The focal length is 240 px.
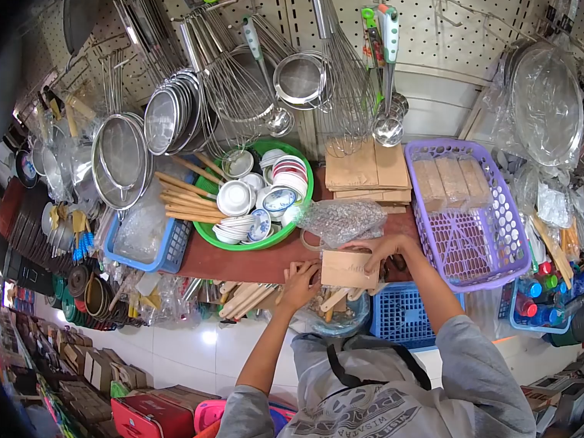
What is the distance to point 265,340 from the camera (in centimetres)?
45.3

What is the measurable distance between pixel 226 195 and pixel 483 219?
783 mm

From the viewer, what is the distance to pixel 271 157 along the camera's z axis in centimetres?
61.9

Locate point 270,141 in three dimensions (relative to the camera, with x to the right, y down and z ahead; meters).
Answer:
(-0.068, -0.229, 0.673)

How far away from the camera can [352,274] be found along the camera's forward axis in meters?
0.513

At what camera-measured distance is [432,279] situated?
0.386 metres

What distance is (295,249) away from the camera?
0.663 metres

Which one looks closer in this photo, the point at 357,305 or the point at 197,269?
the point at 197,269

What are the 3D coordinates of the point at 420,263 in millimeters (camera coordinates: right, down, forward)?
(254, 91, 417)

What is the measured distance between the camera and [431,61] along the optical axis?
37.5cm

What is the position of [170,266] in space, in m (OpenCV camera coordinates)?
(-0.378, 0.144, 0.649)

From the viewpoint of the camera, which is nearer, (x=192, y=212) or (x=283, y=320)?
(x=283, y=320)

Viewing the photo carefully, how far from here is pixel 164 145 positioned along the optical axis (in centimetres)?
39.1

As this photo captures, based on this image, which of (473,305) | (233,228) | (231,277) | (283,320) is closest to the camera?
(283,320)

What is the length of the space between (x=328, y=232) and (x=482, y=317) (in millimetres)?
892

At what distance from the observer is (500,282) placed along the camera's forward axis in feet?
1.236

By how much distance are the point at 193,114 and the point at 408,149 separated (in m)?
0.555

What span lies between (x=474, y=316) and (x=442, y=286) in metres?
0.839

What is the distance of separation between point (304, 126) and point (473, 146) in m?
0.568

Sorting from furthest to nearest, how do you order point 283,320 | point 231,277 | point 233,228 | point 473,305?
point 473,305 > point 231,277 > point 233,228 > point 283,320

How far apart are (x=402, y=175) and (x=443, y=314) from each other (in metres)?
0.347

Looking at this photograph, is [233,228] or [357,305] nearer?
[233,228]

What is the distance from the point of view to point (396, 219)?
65.8 cm
